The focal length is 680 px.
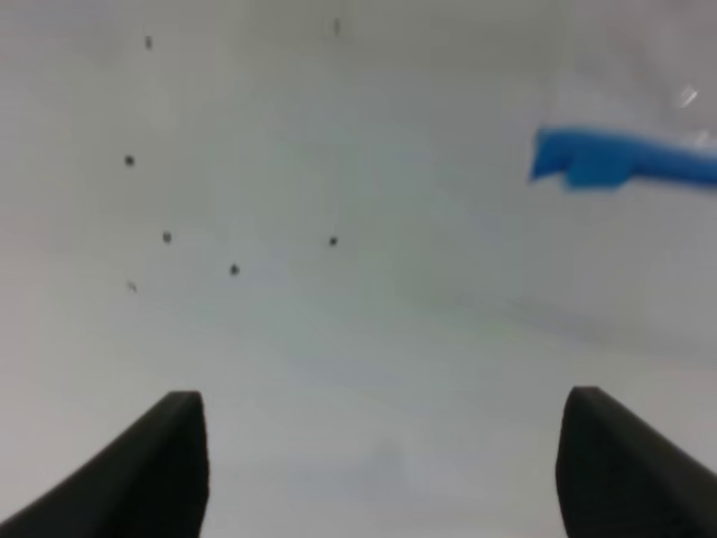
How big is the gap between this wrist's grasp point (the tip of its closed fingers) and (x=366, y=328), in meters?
0.107

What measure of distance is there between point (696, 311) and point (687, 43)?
9.2 centimetres

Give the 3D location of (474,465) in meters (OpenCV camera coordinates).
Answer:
(0.039, 0.068, 0.241)

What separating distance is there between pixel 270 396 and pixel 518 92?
0.131 m

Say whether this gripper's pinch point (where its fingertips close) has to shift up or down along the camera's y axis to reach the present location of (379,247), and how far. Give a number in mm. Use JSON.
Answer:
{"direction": "up", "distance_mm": 39}

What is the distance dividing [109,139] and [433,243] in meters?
0.109

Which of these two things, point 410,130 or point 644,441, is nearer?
point 644,441

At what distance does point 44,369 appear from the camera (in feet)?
0.728

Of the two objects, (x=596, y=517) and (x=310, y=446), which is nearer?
(x=596, y=517)

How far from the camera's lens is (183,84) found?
0.706ft

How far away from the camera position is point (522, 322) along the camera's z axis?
236 millimetres

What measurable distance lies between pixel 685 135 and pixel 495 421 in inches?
4.63

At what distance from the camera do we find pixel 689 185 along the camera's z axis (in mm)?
236

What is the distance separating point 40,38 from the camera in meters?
0.210

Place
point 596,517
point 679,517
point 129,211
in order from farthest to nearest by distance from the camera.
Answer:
point 129,211 > point 596,517 > point 679,517

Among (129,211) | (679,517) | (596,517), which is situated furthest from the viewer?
(129,211)

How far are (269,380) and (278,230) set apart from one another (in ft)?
0.167

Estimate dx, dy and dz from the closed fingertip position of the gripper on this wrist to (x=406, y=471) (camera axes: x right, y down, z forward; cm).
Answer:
(1.1, 3.9, 11.5)

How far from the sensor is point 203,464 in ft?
0.400

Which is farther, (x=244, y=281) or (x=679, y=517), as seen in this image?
(x=244, y=281)

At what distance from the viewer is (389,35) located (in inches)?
8.64

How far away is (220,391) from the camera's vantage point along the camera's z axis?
0.228 m

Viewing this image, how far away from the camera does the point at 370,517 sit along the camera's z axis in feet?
0.784

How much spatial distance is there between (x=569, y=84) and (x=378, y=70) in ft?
0.210

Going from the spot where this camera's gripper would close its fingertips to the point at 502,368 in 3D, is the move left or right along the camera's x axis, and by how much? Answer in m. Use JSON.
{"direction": "right", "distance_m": 0.045}

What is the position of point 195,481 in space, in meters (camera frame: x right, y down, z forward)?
(-0.029, 0.035, 0.117)

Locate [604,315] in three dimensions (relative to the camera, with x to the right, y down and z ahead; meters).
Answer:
(0.084, 0.015, 0.239)
